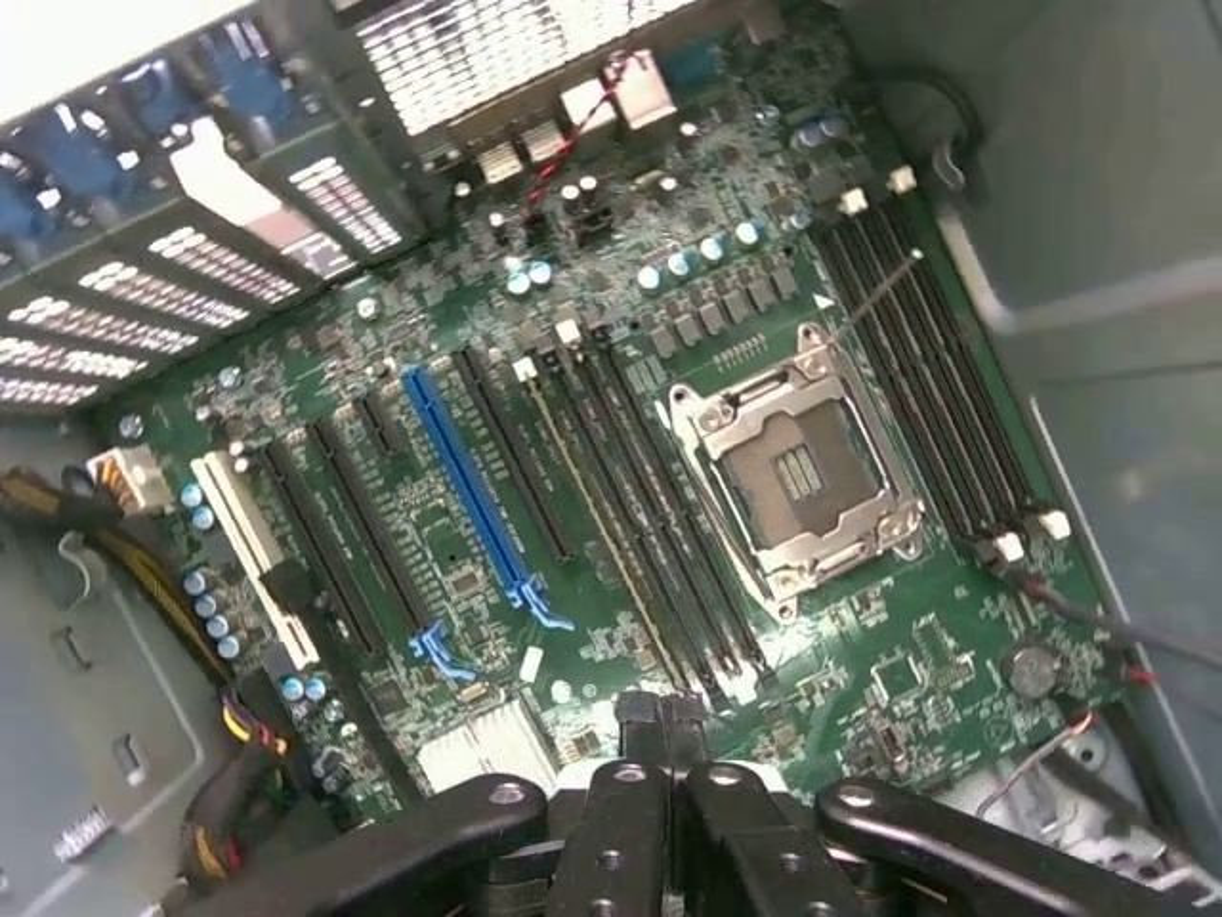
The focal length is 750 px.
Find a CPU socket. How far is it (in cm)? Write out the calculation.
Location: (795, 463)
Opposite edges: (751, 378), (846, 570)
Apparent size = √((846 - 751)² + (570 - 378)²) = 214 px
Actual size ≈ 8.3 cm
Distance = focal length × actual size / apparent size = 750 × 8.3 / 214 = 29.1 cm
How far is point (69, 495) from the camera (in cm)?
22.4
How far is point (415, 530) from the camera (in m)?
0.29
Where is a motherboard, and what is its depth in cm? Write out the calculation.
Location: (673, 428)
Opposite edges: (278, 689), (976, 323)
Apparent size = √((976 - 278)² + (689 - 323)²) = 788 px
Actual size ≈ 30.7 cm
Distance = focal length × actual size / apparent size = 750 × 30.7 / 788 = 29.2 cm
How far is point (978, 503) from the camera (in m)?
0.29
